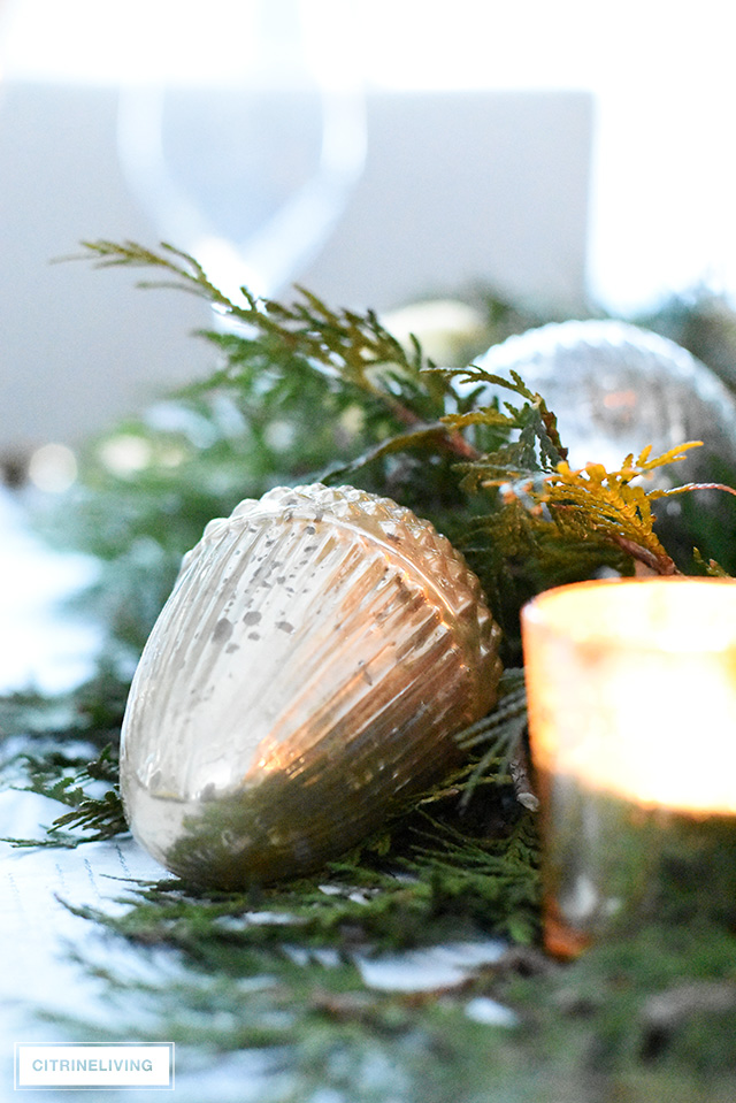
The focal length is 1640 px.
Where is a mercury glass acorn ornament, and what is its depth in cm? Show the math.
Pixel: (300, 684)
Endpoints: (166, 864), (428, 522)
Size in pixels = √((428 − 166)² + (864 − 522)²) = 431 px
True size ≈ 8.8 cm
Depth = focal length × true size ÷ size in pixels = 1640 × 8.8 ÷ 431 = 33.5 cm
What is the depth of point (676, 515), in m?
0.43
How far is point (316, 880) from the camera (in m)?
0.34
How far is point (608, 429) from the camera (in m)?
0.43
